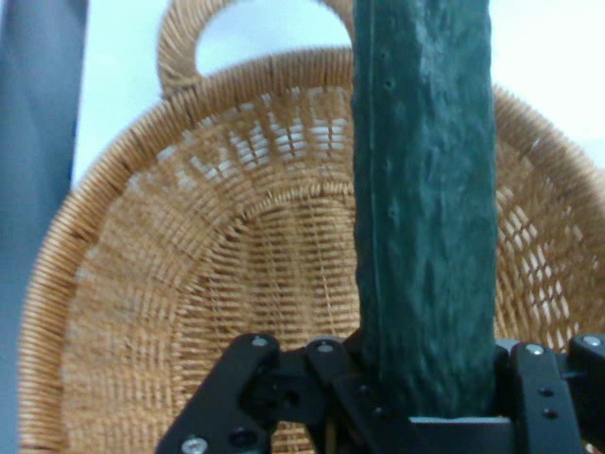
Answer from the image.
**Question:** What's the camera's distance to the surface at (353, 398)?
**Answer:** 0.111 m

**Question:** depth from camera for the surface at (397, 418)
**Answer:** 0.104 m

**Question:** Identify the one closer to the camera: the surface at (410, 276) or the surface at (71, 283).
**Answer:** the surface at (410, 276)

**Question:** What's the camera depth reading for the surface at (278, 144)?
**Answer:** 0.318 m

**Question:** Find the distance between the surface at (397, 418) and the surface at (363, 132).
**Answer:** 0.061 m

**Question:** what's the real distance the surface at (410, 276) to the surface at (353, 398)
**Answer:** 0.029 m

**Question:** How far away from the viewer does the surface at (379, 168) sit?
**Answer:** 0.126 m

